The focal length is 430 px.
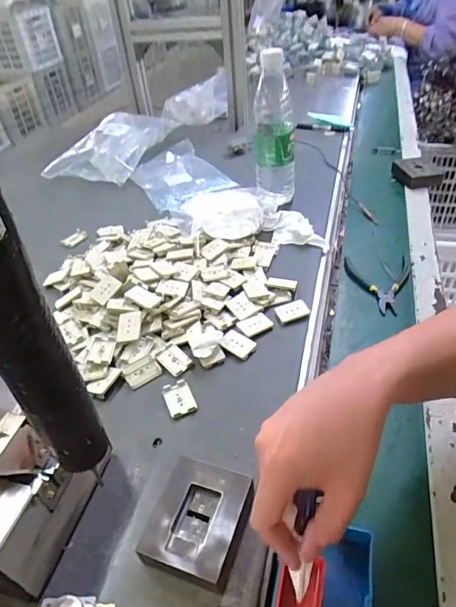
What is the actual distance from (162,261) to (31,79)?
204.9cm

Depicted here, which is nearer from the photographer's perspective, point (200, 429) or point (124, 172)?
point (200, 429)

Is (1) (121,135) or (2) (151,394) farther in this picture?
(1) (121,135)

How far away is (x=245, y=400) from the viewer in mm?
434

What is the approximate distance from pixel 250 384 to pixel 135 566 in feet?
0.634

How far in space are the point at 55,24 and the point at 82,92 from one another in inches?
12.50

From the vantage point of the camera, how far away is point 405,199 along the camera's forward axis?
79.2 centimetres

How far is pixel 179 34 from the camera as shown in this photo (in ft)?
3.158

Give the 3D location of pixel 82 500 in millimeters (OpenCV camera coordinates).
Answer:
(-120, 162, 352)

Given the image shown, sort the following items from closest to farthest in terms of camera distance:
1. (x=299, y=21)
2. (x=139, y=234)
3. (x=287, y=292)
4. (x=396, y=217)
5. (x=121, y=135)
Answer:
(x=287, y=292)
(x=139, y=234)
(x=396, y=217)
(x=121, y=135)
(x=299, y=21)

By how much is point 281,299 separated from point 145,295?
0.167m

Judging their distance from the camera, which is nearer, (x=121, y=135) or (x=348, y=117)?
(x=121, y=135)

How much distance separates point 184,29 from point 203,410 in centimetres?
87.6

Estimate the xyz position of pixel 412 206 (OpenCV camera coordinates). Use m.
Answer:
(0.336, -0.177, 0.778)

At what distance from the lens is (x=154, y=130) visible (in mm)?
886

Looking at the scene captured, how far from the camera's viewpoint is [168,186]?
786 millimetres

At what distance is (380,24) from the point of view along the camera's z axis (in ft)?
6.032

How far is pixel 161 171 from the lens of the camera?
836mm

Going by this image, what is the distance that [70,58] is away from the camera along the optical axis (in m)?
2.237

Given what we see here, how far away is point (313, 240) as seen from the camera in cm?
62.3

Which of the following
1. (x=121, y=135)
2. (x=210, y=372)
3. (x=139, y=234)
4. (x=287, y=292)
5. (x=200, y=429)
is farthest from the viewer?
(x=121, y=135)

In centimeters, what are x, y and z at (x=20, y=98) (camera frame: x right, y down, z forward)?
(-98.3, -97.2, 202.5)

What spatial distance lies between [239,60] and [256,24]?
716 mm
